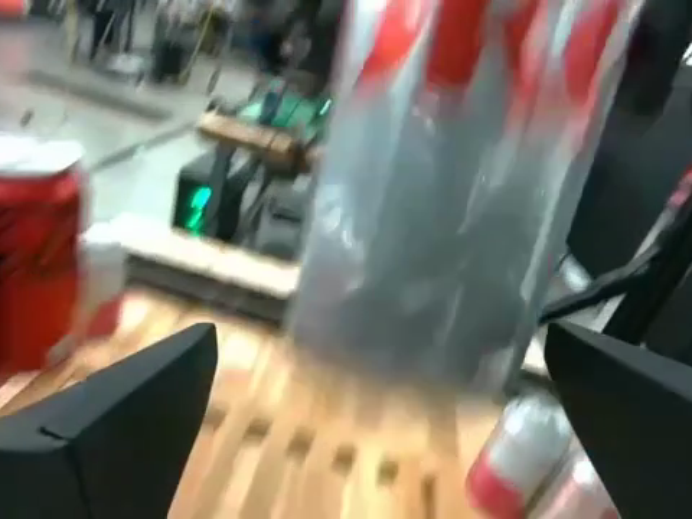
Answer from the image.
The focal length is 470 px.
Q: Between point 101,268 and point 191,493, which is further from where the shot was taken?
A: Point 101,268.
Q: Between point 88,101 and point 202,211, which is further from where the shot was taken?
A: Point 88,101.
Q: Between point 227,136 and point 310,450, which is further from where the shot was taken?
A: Point 227,136.
